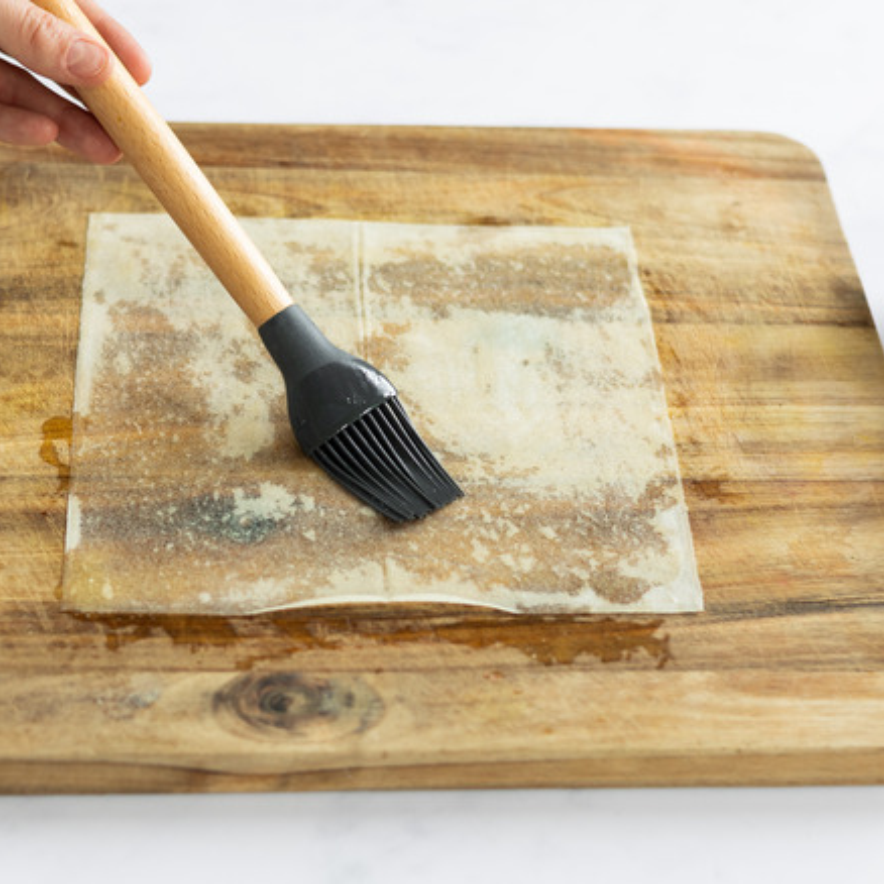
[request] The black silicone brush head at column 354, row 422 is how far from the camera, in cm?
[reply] Approximately 72.8 centimeters
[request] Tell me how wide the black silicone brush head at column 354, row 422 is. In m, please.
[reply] Approximately 0.036 meters
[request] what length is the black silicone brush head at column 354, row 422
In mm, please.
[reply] Approximately 85 millimeters
